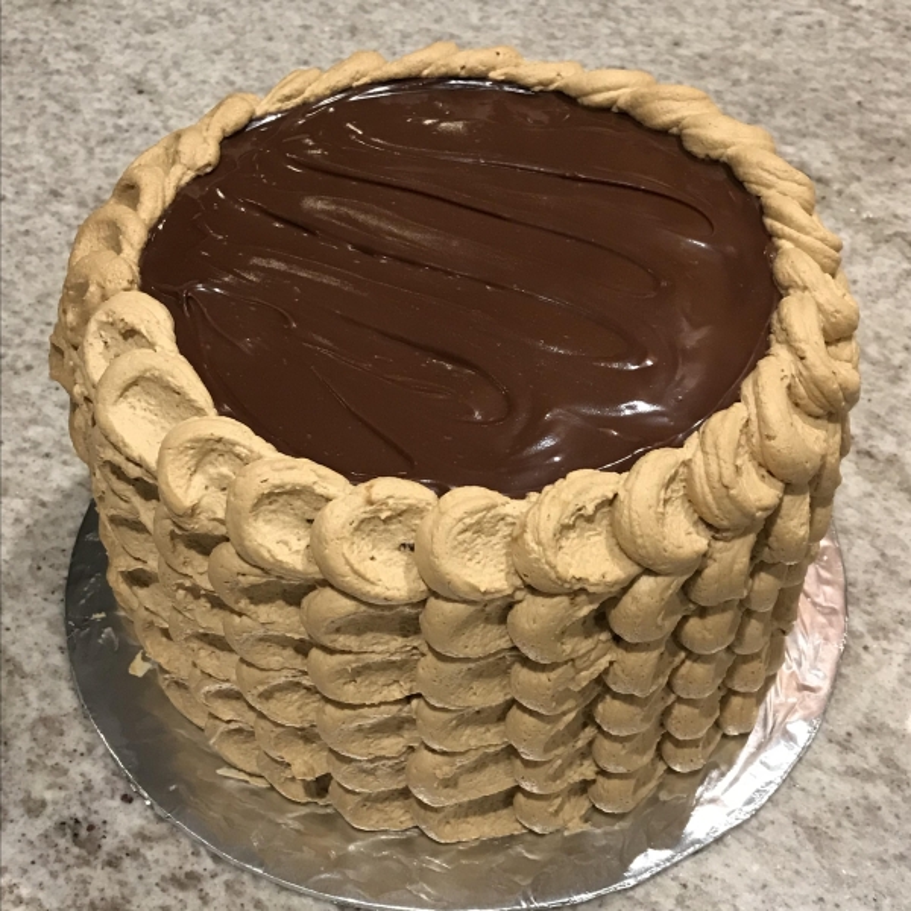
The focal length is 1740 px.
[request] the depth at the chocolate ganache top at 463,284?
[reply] 49.0 cm or so.
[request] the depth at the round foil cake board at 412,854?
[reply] 50.8 cm or so.
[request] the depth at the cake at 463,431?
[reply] 45.5 cm or so.
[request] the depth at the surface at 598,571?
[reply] 43.1 cm or so.
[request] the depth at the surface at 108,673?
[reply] 54.7 cm or so.
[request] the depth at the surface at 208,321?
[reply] 48.2 cm or so.
